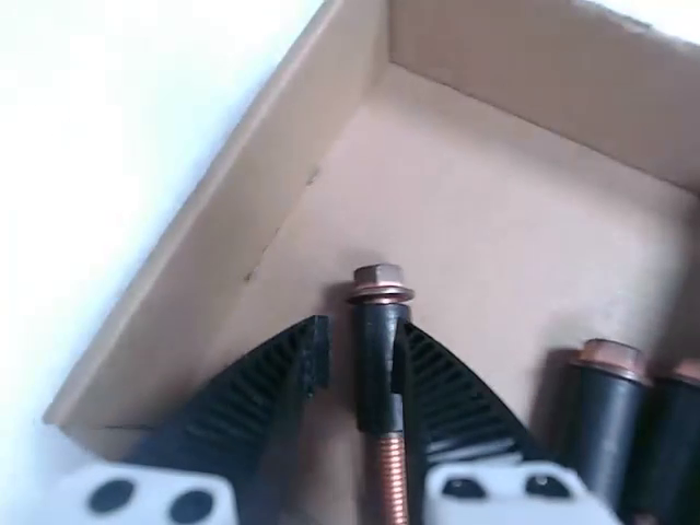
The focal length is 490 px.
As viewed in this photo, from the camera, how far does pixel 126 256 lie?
0.169 m

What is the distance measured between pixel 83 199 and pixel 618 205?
18.5 centimetres

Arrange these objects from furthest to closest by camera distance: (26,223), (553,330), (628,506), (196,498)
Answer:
1. (26,223)
2. (553,330)
3. (628,506)
4. (196,498)

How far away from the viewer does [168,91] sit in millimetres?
190

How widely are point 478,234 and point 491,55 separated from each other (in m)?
0.058

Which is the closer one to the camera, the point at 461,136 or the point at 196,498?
the point at 196,498

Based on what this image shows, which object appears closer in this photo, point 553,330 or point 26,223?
point 553,330

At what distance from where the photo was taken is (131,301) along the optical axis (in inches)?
4.45

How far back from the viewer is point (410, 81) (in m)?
0.184

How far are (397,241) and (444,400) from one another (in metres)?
0.074

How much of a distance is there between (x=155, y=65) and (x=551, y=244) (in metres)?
0.163

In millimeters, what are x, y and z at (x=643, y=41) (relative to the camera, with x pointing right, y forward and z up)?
(75, 129, 58)

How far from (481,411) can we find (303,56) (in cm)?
10.0

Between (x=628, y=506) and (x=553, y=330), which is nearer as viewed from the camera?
(x=628, y=506)

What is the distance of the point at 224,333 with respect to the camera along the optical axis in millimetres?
158

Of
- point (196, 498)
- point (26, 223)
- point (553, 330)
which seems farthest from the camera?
point (26, 223)

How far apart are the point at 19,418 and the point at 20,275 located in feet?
0.156

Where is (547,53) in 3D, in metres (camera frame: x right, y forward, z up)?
(0.056, 0.148, 0.063)

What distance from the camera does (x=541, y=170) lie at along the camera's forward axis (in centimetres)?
17.1

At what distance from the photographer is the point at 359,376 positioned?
0.144 metres

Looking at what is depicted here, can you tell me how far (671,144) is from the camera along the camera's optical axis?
0.154 m

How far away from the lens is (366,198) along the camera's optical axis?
0.559ft

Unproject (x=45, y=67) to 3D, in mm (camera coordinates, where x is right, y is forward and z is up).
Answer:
(-125, 196, 78)
